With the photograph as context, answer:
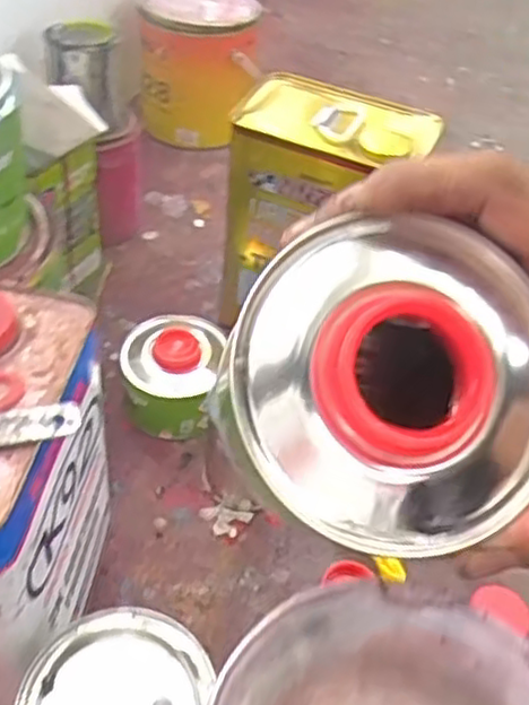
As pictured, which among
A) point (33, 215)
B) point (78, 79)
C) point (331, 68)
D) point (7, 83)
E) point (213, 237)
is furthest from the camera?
point (331, 68)

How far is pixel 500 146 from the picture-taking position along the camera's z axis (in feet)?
3.741

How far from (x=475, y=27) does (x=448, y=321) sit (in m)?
1.381

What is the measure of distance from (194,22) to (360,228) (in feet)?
2.613

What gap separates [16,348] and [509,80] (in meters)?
1.027

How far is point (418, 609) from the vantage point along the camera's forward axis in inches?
9.29

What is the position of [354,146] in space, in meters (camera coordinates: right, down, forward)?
(0.073, -0.169, 0.619)

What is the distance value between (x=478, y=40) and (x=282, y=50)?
35.5cm

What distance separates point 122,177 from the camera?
2.753ft

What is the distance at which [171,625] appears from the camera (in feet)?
1.517

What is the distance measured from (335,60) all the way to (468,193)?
47.51 inches

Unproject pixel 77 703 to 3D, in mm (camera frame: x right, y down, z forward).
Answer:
(-103, 193, 440)

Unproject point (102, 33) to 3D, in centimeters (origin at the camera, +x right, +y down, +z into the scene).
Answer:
(-17.0, -33.4, 78.2)

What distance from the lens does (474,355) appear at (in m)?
0.218

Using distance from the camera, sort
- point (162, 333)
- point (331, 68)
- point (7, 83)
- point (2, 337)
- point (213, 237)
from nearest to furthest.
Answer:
point (2, 337)
point (7, 83)
point (162, 333)
point (213, 237)
point (331, 68)

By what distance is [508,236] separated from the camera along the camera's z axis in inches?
8.98

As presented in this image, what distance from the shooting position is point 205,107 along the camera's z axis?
1007 millimetres

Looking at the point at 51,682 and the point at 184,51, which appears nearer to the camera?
the point at 51,682

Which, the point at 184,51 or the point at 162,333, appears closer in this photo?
the point at 162,333

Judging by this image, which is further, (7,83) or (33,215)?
(33,215)

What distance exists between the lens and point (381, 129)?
64.8 cm

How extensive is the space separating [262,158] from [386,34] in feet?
2.862

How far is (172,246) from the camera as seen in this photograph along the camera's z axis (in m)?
0.900
